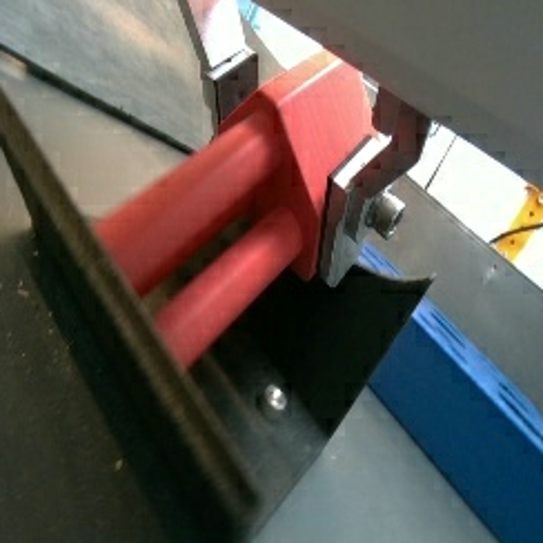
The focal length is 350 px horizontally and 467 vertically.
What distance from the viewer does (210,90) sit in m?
0.13

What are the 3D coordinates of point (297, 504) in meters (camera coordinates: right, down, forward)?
(0.009, 0.063, 0.124)

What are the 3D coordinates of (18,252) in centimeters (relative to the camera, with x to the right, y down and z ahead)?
(-8.9, -0.5, 12.0)

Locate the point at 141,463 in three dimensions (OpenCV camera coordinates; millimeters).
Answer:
(-36, 40, 96)

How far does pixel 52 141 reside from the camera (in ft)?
0.64

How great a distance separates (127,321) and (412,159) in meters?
0.08

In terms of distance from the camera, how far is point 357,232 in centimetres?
11.0

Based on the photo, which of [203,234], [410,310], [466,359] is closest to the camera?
[203,234]

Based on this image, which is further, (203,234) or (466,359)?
(466,359)

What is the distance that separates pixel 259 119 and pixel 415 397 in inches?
7.69

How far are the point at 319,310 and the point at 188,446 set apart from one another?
0.329 ft

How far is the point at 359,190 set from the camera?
10.4 centimetres

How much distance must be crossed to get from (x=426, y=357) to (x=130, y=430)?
0.20 m

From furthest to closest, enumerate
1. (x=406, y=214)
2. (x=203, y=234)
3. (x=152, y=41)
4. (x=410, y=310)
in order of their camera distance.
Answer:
(x=406, y=214) → (x=152, y=41) → (x=410, y=310) → (x=203, y=234)

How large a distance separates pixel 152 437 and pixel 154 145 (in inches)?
10.66

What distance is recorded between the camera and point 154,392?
67 mm

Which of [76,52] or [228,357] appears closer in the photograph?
[228,357]

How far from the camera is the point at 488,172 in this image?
125.4 cm

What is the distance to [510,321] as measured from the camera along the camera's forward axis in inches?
19.14

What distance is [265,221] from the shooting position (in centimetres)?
11.9

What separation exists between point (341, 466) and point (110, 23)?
1.069 feet

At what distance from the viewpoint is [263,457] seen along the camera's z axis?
0.389 feet

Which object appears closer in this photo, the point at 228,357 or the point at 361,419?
the point at 228,357
